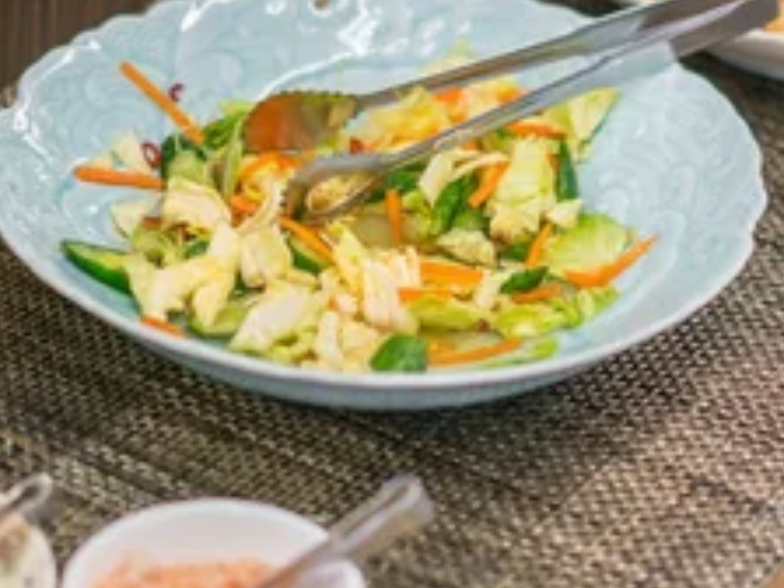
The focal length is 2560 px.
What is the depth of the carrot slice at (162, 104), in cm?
124.5
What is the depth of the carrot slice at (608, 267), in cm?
117.4
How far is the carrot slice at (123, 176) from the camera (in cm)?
118.7
